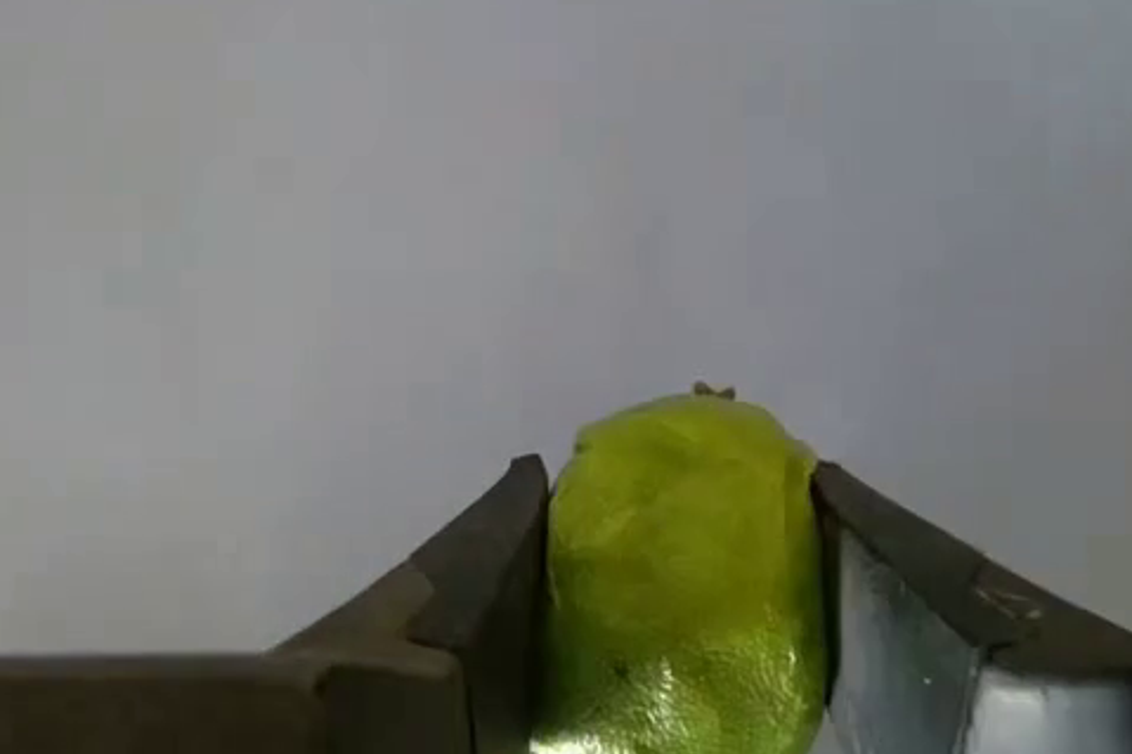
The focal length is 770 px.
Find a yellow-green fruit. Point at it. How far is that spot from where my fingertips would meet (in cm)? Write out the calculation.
Where the fingertips would meet: at (672, 496), depth ≈ 11.0 cm
Yellow-green fruit: at (681, 627), depth ≈ 8.6 cm
Ahead = object depth − fingertip depth = 8.6 − 11.0 = -2.4 cm
Right of the fingertips ≈ -0.1 cm
Down from the fingertips ≈ 1.1 cm
Total distance = √(ahead² + right² + down²) = √((-2.4)² + (-0.1)² + 1.1²) = 2.6 cm
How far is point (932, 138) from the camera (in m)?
0.16
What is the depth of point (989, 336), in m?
0.16
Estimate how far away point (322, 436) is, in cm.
14.9
